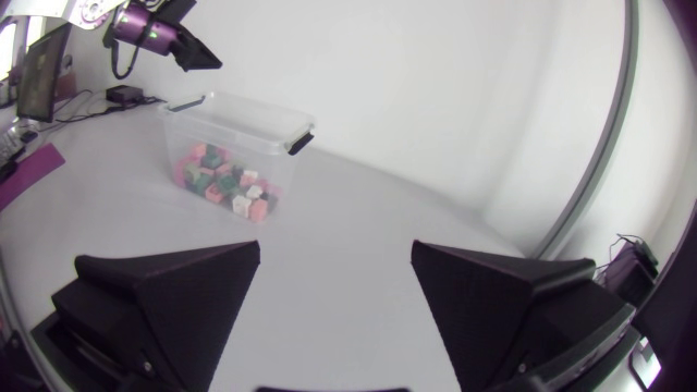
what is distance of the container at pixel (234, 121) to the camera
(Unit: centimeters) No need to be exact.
52 centimetres
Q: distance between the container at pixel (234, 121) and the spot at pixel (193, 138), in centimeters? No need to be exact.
16 centimetres
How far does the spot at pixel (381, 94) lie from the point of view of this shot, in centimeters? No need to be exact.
68 centimetres
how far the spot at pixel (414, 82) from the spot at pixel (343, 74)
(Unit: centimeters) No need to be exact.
21 centimetres
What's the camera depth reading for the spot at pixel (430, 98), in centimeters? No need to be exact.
65 centimetres
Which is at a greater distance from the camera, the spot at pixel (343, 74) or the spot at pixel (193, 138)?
The spot at pixel (343, 74)
